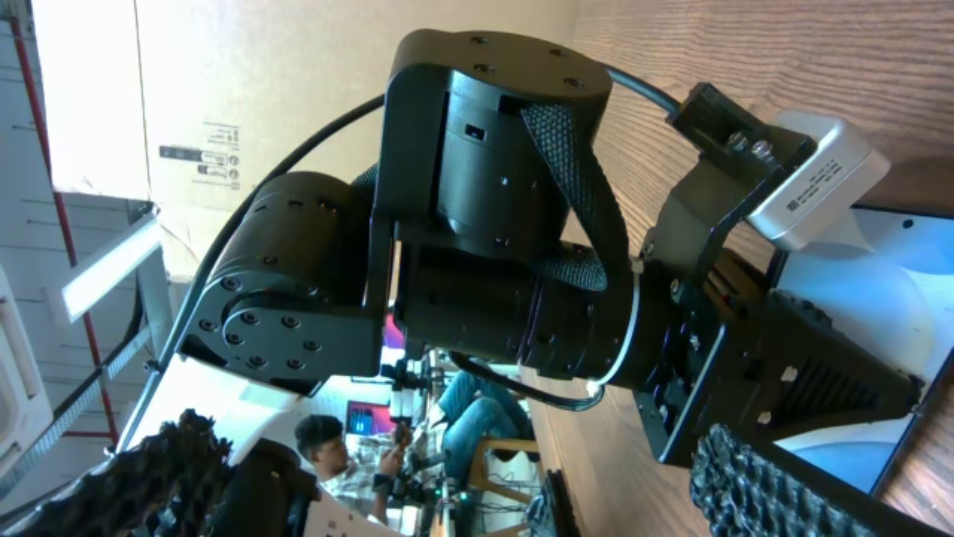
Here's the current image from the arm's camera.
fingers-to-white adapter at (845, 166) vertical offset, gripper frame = Up by 36 millimeters
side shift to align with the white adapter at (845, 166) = Right by 121 millimeters
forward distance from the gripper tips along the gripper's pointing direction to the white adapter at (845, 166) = 84 millimeters
